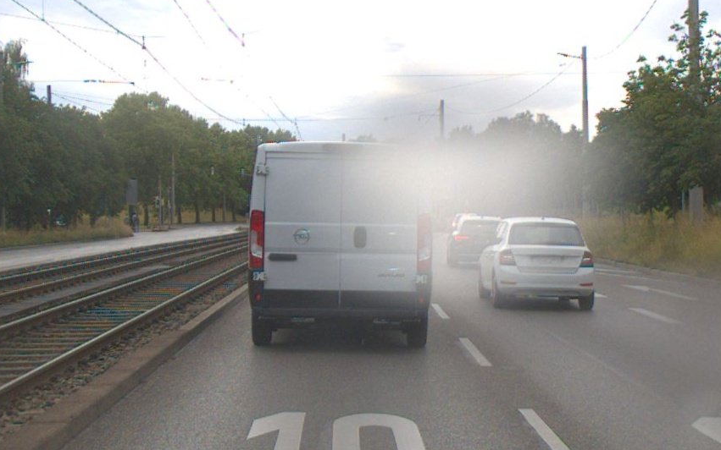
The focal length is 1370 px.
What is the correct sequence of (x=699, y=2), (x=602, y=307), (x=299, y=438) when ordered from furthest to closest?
(x=699, y=2), (x=602, y=307), (x=299, y=438)

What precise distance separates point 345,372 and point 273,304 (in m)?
1.73

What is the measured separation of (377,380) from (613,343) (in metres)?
4.73

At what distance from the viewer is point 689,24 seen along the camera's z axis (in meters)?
41.0

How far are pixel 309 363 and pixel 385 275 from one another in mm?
1237

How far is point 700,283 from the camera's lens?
30.4m

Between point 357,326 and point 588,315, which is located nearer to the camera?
point 357,326

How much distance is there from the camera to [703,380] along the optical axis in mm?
12995

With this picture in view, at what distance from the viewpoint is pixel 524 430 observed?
966 cm

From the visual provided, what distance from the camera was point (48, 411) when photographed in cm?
975

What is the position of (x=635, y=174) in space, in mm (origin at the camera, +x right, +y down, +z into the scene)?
(10057, -1758, 50191)

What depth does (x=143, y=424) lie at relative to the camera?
970 centimetres

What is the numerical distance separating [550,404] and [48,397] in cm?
407

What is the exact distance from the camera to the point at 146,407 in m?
10.6

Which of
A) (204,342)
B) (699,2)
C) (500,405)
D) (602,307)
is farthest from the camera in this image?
(699,2)

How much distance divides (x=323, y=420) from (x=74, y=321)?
9.89m

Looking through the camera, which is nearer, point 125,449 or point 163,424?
point 125,449

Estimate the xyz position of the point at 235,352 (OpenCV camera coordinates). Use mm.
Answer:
(-1336, 1291, 14586)

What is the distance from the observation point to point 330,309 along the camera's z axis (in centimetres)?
1434

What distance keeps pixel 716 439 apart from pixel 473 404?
2121mm

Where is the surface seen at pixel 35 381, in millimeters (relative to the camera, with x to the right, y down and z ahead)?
(-2789, 1277, 11726)

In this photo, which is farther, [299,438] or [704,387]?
[704,387]

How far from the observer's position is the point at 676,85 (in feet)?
137
